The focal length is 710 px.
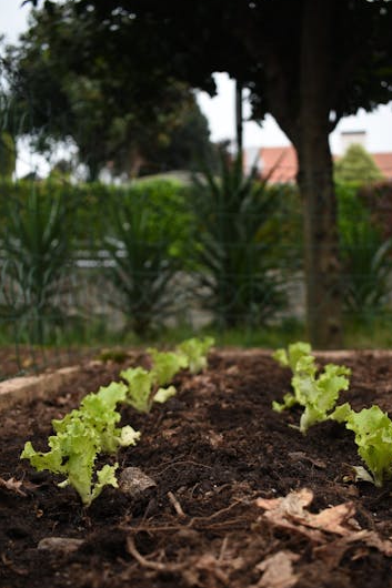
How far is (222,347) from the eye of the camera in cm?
560

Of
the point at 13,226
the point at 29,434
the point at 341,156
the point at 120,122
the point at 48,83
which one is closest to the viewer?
the point at 29,434

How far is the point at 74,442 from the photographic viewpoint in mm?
1965

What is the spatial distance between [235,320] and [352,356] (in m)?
2.51

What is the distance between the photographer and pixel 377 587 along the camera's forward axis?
1354 millimetres

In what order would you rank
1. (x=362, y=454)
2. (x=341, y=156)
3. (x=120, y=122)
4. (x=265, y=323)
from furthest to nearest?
(x=341, y=156) > (x=120, y=122) > (x=265, y=323) > (x=362, y=454)

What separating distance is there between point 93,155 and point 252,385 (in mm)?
3879

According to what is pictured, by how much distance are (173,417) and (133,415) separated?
255 millimetres

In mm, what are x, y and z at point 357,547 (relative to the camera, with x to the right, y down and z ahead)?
(353, 557, 1527)

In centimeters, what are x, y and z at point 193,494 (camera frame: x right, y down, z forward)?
(-1, 56, 198)

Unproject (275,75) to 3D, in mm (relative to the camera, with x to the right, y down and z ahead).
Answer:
(581, -1578, 5221)

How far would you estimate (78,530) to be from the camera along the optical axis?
1821mm

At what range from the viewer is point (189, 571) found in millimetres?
1425

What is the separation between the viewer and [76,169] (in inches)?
245

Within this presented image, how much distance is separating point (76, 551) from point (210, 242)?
206 inches

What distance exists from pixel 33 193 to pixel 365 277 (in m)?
3.20

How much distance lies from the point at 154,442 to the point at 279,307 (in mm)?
4558

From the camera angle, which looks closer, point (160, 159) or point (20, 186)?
point (20, 186)

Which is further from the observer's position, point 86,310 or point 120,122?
point 120,122

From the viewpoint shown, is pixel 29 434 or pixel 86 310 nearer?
pixel 29 434

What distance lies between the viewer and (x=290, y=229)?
8089 mm

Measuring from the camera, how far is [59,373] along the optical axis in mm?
4041

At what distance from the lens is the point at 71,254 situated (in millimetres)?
5935
